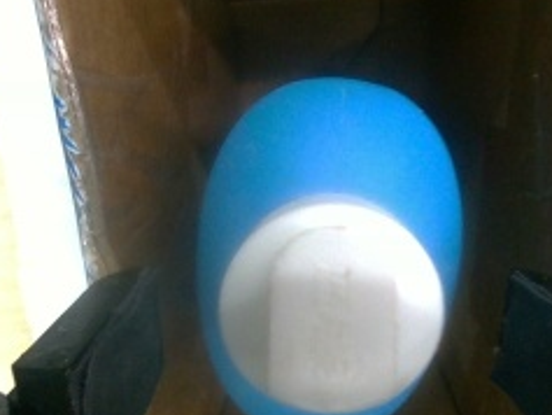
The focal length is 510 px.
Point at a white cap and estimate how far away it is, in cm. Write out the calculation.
Location: (329, 297)
Edges: (220, 306), (443, 306)
Apparent span = 443 − 220 = 223 px
Real span ≈ 3.2 cm
Distance from the camera = focal length × real span ÷ apparent span = 510 × 3.2 ÷ 223 = 7.3 cm
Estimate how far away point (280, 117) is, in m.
0.09
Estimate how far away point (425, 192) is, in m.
0.09
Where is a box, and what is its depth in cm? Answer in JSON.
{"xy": [525, 61], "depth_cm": 12.3}
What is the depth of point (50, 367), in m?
0.06
